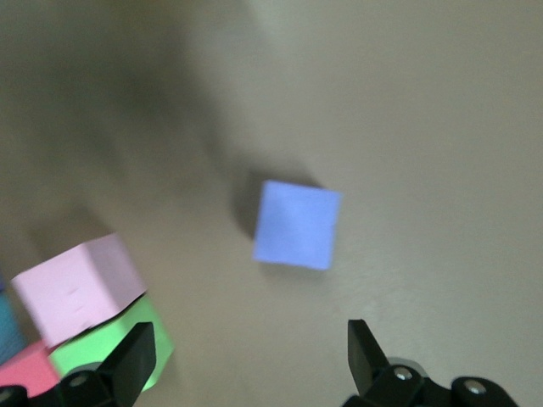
Exercise: find the lateral displacement from the fingertips to the pink block at 81,287. Left: 138 mm.
What movement along the gripper's own three axes takes its tips to the light blue block at 294,235? Right: 28 mm; up: 26 mm; forward: 93 mm.
How deep is the pink block at 81,287 relative to the fingertips, in the gripper's pointing direction? 91 mm.
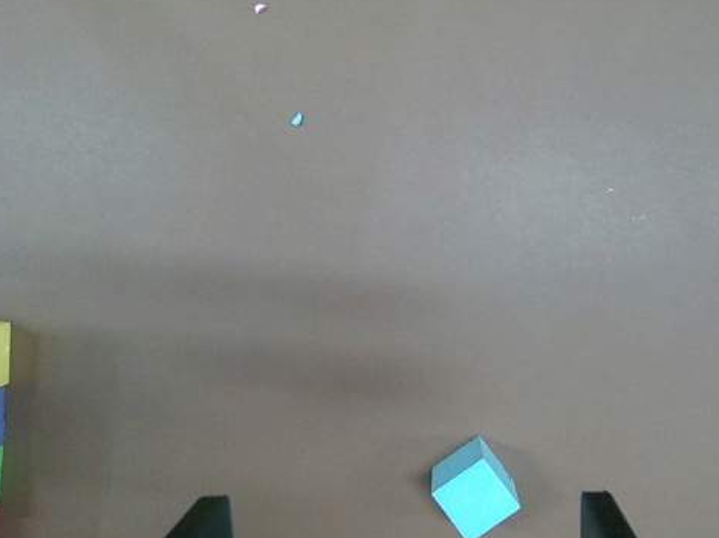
Exercise: find the lateral displacement from the fingertips to the light blue block. Right: 36 mm.
How deep is the light blue block relative to the fingertips, in the gripper's pointing direction? 346 mm.
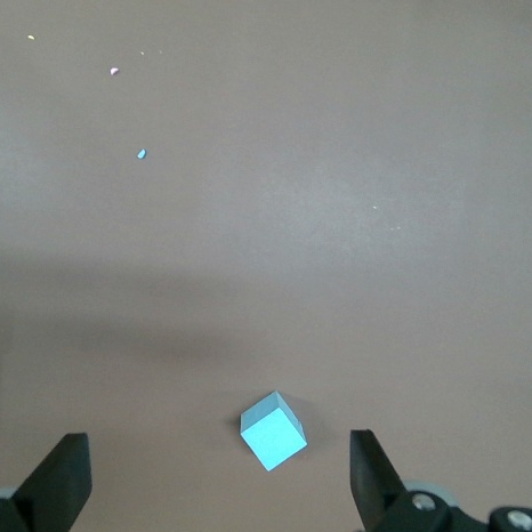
Exercise: find the lateral displacement from the fingertips to the light blue block at 272,430. Right: 40 mm.
How deep is the light blue block at 272,430 relative to the fingertips, in the gripper's pointing direction? 346 mm.
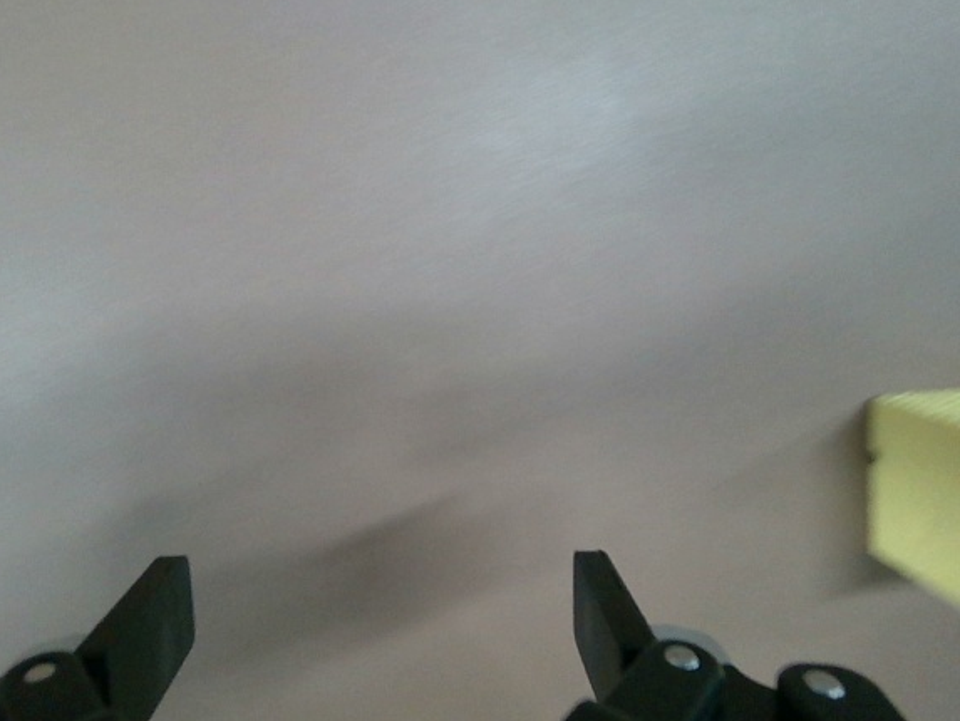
Exercise: find the lateral displacement from the fingertips to the yellow block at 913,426. Right: 184 mm.
How deep is the yellow block relative to the fingertips, in the gripper's pointing direction? 65 mm.
